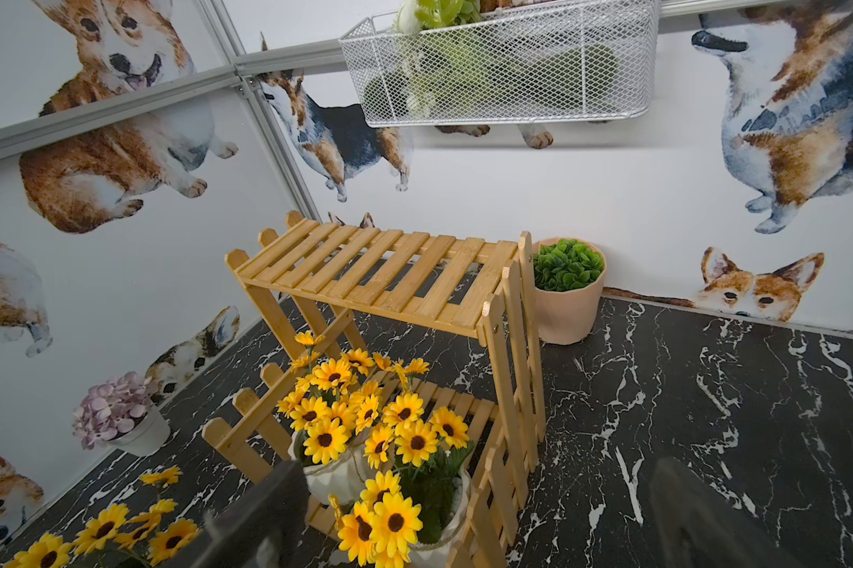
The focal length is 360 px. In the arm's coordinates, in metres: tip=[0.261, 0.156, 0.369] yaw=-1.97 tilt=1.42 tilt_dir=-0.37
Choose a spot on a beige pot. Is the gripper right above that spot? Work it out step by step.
Beige pot: pixel (567, 310)
Going straight down, the gripper lands: below the picture
Gap right in the picture ≈ 0.079 m
Gap up in the picture ≈ 0.346 m
Picture right, in the arm's axes = (cos(yaw), sin(yaw)) = (cos(-1.97), sin(-1.97)) = (-0.389, -0.921)
Picture up, in the arm's axes = (-sin(yaw), cos(yaw)) = (0.921, -0.389)
Move = gap right × picture right + gap up × picture up = 0.079 × (-0.389, -0.921) + 0.346 × (0.921, -0.389) = (0.288, -0.207) m
New position = tip + move = (0.261, 0.156) + (0.288, -0.207) = (0.549, -0.051) m
Length of the move = √(0.288² + (-0.207)²) = 0.355 m
Lined up (within 0.02 m)? 0.355 ≥ 0.02, so no
